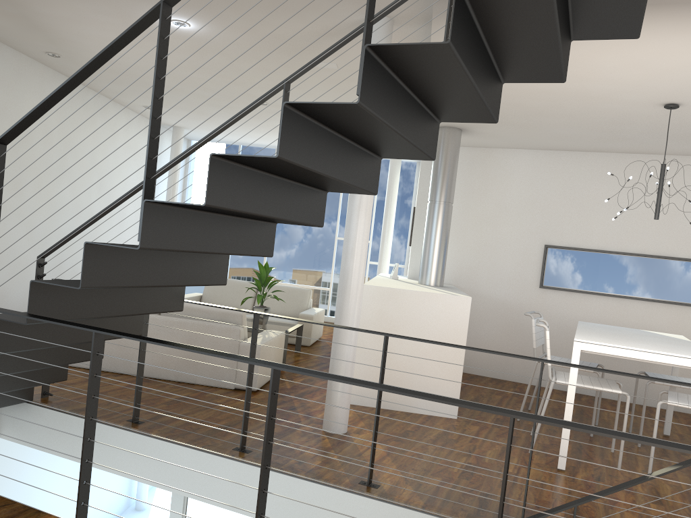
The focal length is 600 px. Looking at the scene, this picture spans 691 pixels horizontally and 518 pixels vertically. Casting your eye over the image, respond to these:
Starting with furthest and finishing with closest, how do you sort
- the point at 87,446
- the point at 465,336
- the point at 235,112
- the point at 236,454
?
the point at 235,112
the point at 465,336
the point at 236,454
the point at 87,446

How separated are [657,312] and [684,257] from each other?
1.70 feet

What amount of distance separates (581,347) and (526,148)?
114 inches

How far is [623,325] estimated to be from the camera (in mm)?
5331

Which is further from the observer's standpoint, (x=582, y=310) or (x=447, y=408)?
(x=582, y=310)

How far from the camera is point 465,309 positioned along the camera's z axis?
13.4 feet

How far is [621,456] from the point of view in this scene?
133 inches

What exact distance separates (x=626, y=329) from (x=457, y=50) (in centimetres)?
322

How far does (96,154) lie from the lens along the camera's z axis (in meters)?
6.37

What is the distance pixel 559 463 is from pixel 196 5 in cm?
334

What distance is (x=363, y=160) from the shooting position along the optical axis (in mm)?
2464

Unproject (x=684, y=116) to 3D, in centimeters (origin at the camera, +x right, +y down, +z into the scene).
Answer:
(225, -105, 396)

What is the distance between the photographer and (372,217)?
336 inches

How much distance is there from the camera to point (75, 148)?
19.6 feet

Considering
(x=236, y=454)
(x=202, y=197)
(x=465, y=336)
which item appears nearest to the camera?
(x=236, y=454)

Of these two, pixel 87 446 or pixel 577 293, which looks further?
pixel 577 293

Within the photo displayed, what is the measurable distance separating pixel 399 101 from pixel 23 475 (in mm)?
5434

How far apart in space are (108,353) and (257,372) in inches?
43.2

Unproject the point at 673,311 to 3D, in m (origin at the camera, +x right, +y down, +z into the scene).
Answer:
(2.84, 0.32, 5.18)

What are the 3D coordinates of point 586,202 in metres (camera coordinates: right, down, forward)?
(2.20, -0.66, 5.45)

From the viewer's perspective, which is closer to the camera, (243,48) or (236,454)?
(236,454)

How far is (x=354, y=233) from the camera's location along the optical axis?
3429 millimetres

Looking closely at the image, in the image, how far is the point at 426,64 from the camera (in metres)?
1.82
